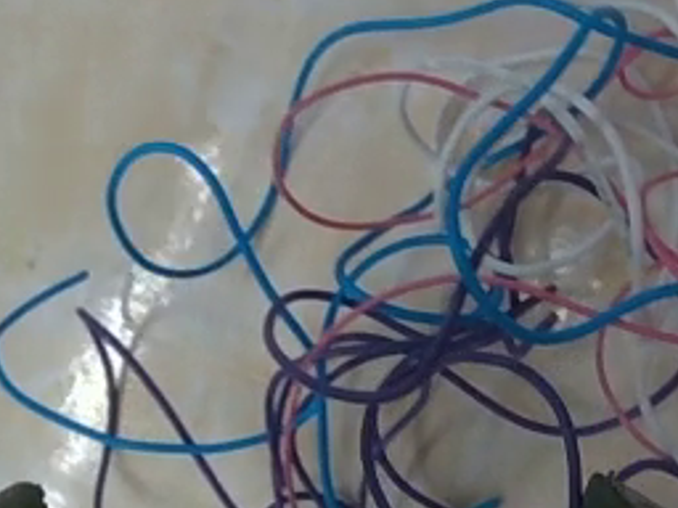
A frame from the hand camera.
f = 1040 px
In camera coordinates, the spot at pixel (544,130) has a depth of 20.1 centimeters.
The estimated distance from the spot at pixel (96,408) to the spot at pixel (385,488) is 6.9 centimeters.
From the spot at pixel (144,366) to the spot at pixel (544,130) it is 9.9 centimeters.
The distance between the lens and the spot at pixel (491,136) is 20.4 centimeters.
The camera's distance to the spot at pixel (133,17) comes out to 23.2 centimeters.
